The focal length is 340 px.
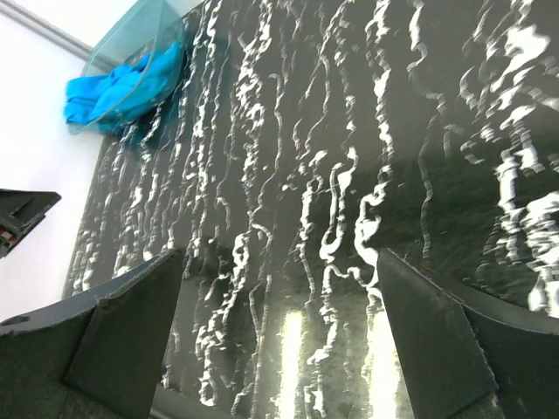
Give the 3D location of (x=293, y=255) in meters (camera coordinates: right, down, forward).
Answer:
(0.011, 0.046, 0.375)

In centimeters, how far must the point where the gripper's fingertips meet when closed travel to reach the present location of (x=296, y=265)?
22.2

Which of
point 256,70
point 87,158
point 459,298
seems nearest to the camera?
point 459,298

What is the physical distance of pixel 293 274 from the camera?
0.368m

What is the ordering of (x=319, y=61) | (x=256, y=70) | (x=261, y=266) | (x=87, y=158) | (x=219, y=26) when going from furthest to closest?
(x=87, y=158) → (x=219, y=26) → (x=256, y=70) → (x=319, y=61) → (x=261, y=266)

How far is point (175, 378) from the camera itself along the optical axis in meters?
0.442

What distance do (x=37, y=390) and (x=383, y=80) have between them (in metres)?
0.378

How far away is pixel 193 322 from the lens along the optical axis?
0.448m

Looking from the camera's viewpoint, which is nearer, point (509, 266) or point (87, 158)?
point (509, 266)

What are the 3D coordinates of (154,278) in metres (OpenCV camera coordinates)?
(-0.044, 0.022, 0.117)

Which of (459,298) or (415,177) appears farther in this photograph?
(415,177)

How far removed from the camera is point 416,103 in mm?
330

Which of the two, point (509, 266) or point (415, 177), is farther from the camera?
point (415, 177)

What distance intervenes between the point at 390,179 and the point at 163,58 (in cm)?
54.8

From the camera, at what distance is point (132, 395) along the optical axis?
0.328 feet

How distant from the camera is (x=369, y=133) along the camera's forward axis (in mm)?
354

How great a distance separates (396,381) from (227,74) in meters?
0.496

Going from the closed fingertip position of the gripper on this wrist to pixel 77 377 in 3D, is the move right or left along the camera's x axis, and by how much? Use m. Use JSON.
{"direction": "left", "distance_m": 0.043}

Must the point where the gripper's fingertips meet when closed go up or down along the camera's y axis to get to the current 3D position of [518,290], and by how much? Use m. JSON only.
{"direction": "down", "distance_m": 0.035}

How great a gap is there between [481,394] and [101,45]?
3.305ft

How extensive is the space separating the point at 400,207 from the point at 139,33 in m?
0.772

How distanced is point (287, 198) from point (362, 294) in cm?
14.4

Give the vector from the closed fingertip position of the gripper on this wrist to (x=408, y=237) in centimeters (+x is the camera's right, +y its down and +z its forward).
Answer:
(11.2, 0.2, 15.1)

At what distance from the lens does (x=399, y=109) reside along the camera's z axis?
0.341 m

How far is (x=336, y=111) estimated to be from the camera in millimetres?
391

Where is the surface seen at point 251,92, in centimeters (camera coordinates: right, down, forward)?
(-4.6, -17.9, 50.3)

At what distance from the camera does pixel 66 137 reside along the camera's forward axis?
2.659 ft
